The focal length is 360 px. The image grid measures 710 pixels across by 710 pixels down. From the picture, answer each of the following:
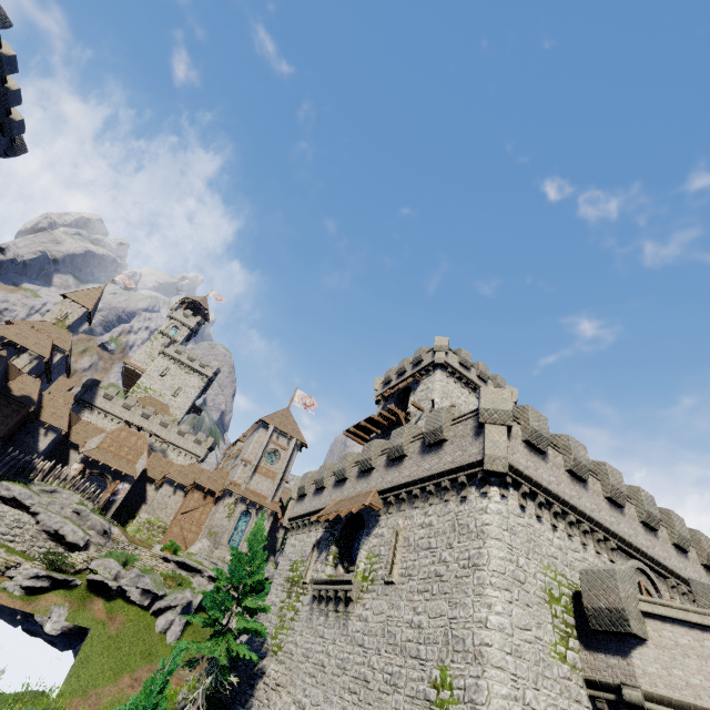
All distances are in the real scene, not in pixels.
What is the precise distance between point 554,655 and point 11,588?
2964 centimetres

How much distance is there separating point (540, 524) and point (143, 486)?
44140mm

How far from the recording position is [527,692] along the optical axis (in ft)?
34.6

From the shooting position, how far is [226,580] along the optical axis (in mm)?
20281

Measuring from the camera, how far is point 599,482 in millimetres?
17938

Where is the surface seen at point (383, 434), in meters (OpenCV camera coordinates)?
(2.81, 7.89, 35.31)

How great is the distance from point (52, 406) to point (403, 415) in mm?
38608

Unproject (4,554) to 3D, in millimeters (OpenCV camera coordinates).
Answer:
(-25234, 14356, 25594)

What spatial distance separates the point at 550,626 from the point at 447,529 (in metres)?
4.37

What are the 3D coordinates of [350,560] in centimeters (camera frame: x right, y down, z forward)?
(-29, 1180, 2036)

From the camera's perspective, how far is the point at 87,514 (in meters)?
30.4

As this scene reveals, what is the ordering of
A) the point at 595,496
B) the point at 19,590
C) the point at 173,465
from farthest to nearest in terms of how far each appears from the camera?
1. the point at 173,465
2. the point at 19,590
3. the point at 595,496

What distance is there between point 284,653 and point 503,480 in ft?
52.2

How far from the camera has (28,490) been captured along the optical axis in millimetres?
28688

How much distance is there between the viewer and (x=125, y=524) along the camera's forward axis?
39.5 m

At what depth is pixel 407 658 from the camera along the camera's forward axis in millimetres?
13000

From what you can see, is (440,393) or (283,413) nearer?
(440,393)

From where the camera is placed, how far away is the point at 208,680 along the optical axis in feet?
56.2

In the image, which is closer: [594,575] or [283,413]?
[594,575]

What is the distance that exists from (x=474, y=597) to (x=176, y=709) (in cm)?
1828

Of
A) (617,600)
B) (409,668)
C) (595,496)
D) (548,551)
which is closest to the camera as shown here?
(617,600)

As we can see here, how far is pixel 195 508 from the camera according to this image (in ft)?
129

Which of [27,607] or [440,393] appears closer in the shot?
[27,607]
